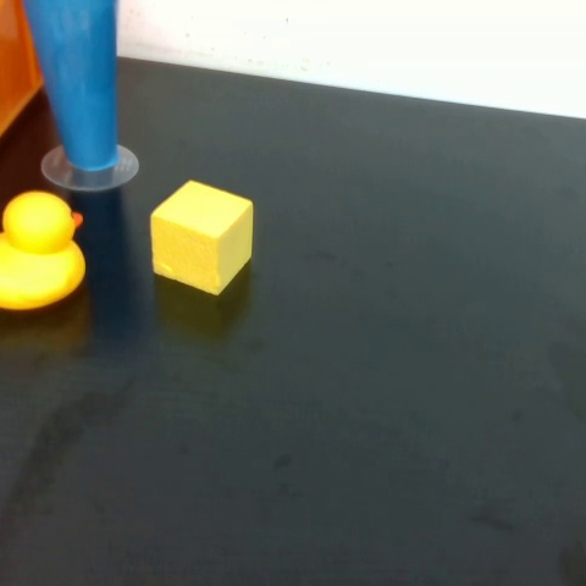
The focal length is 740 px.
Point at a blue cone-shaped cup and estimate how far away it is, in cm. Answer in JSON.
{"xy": [77, 79], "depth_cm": 44.0}
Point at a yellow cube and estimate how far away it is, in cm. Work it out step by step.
Pixel: (202, 236)
Endpoints: (150, 219), (250, 254)
Size in the image = √((250 − 150)² + (254 − 219)²) = 106 px
Actual size ≈ 6.2 cm
Depth = focal length × actual size ÷ size in the image = 740 × 6.2 ÷ 106 = 43.3 cm
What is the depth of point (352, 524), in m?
0.326
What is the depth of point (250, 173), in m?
0.517
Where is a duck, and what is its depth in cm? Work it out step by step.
Pixel: (38, 250)
Endpoints: (41, 192), (41, 307)
Size in the image = 307 − 192 = 115 px
Actual size ≈ 6.0 cm
Depth = focal length × actual size ÷ size in the image = 740 × 6.0 ÷ 115 = 38.6 cm
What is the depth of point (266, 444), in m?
0.351
